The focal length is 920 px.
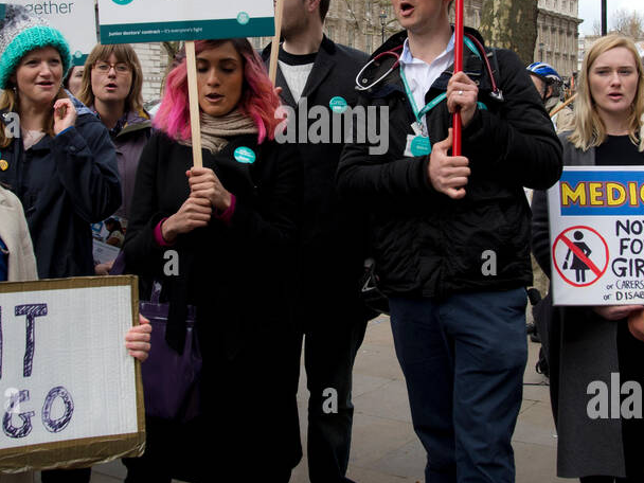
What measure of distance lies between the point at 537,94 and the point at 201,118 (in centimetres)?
123

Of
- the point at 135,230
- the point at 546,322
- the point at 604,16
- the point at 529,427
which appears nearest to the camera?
the point at 135,230

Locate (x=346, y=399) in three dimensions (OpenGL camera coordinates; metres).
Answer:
(0.11, -0.68, -4.04)

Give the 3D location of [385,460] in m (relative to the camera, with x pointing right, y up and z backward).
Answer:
(0.33, -1.14, -4.92)

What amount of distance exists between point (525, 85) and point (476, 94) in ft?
1.16

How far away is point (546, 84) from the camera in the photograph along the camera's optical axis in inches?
325

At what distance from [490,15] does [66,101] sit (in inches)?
205

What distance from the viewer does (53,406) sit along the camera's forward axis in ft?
7.85

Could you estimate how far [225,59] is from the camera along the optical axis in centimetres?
306

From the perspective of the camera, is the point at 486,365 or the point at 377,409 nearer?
the point at 486,365

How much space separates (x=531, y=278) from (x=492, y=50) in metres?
0.87

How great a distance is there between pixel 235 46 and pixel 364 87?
1.85 ft

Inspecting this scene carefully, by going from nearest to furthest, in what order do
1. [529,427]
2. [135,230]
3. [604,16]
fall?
[135,230] → [529,427] → [604,16]

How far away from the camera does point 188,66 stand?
2.86 m

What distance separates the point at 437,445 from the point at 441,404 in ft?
0.50

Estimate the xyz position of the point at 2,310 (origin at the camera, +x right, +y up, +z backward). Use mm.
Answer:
(-807, -173, -2351)

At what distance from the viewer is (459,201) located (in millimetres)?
3148

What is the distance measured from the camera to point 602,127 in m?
3.62

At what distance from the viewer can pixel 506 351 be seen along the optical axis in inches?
121

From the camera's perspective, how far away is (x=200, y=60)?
3.06 m

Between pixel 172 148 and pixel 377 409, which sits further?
pixel 377 409

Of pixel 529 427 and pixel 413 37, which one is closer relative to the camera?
pixel 413 37

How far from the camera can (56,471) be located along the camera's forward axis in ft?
11.4
